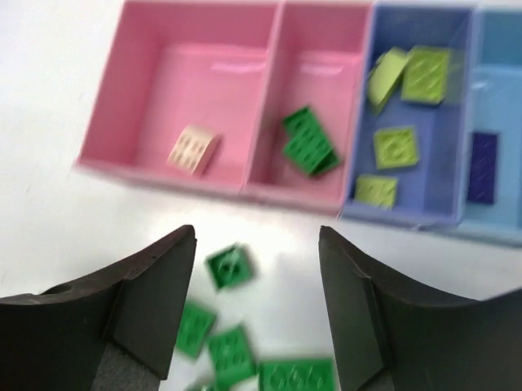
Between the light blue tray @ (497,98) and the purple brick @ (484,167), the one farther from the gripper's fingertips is the light blue tray.
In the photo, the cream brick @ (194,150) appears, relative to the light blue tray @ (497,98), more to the left.
